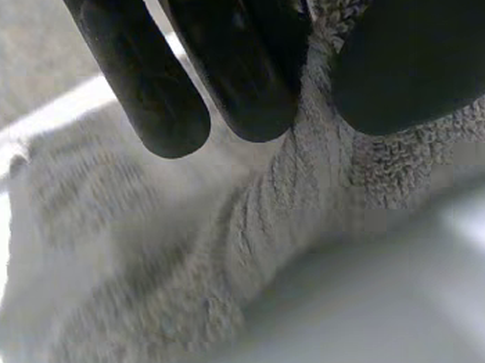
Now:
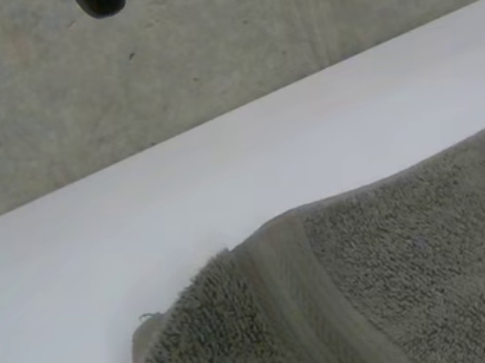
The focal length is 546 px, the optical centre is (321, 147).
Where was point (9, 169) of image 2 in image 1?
out of view
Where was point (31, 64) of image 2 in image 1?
out of view
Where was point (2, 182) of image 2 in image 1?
out of view
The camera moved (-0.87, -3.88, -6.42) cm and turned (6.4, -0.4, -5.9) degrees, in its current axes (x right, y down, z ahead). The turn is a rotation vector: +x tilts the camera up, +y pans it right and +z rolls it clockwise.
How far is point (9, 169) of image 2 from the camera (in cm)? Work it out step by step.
Match in image 1: out of view, so can't triangulate
Estimated depth ≈ 55.5 cm
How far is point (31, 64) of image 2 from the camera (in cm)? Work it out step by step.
Match in image 1: out of view, so can't triangulate
Estimated depth ≈ 54.1 cm
